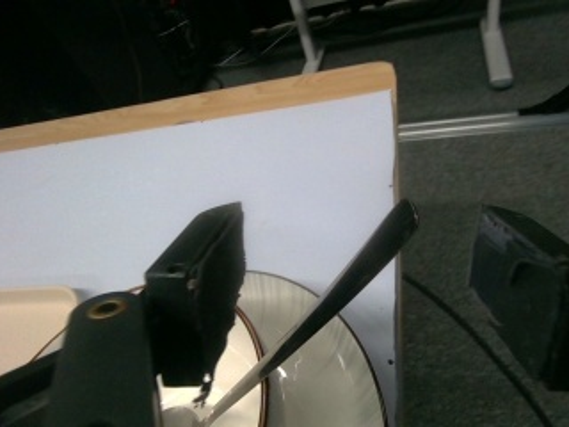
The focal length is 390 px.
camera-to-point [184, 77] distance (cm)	178.5
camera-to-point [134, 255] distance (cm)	31.2
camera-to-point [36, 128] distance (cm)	59.5
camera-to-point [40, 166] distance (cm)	46.6
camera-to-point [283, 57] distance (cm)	188.5
